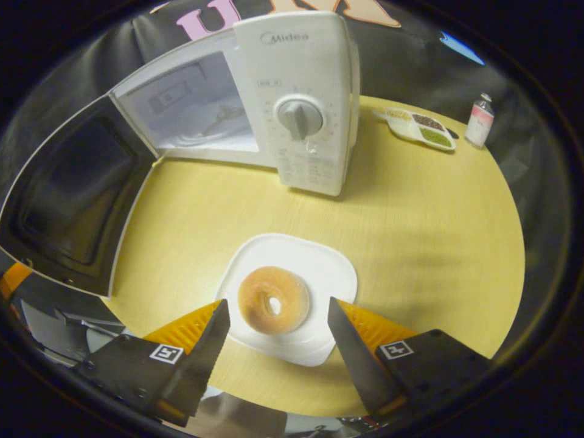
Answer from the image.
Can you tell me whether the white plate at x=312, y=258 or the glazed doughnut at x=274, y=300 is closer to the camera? The glazed doughnut.
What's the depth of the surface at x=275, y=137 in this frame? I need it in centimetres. ~18.6 centimetres.
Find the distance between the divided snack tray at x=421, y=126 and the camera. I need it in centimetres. ~30.1 centimetres.
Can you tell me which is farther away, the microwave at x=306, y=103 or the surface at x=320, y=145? The surface at x=320, y=145.
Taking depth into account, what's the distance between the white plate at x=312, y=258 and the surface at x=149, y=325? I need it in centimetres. ~26.2 centimetres.
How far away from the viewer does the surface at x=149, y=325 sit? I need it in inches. ~7.3 inches.
